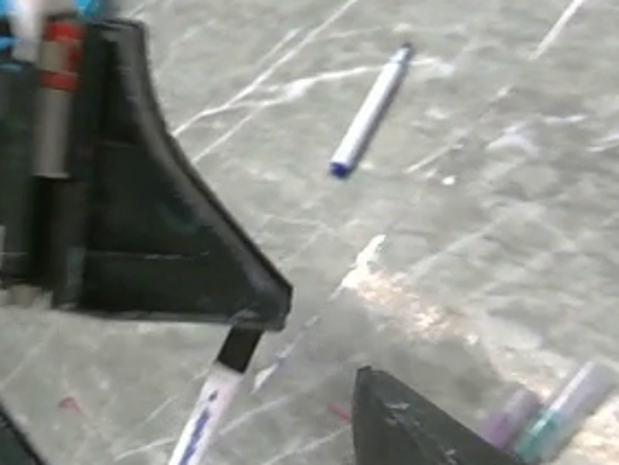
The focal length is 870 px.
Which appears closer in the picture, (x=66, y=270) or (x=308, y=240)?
(x=66, y=270)

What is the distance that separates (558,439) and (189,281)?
17.0 cm

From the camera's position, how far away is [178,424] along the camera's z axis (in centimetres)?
44.8

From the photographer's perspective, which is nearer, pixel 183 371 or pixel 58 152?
pixel 58 152

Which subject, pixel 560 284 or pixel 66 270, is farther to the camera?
pixel 560 284

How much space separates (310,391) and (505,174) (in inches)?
5.64

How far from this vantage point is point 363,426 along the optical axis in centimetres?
14.4

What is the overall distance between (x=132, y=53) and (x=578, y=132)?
0.242 m

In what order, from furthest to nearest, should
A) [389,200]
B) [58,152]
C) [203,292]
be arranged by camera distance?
1. [389,200]
2. [203,292]
3. [58,152]

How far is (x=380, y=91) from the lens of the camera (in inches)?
19.38

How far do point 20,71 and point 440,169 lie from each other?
0.247 meters

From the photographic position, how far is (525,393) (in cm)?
38.0

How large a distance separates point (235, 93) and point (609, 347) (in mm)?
274

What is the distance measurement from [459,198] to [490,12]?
11.5 cm

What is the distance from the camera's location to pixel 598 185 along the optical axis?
41.9cm

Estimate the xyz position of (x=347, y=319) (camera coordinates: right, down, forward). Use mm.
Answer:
(18, 44, 438)

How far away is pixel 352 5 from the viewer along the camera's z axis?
0.539 metres

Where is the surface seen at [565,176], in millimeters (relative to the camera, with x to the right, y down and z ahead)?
(119, -26, 429)

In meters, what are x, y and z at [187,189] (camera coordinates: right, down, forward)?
(-0.043, -0.015, 0.301)

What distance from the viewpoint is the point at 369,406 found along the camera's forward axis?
13.8cm

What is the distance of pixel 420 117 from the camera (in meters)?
0.479

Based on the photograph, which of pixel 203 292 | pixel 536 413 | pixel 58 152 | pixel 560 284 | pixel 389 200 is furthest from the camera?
pixel 389 200

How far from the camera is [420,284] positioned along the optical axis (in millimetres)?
431
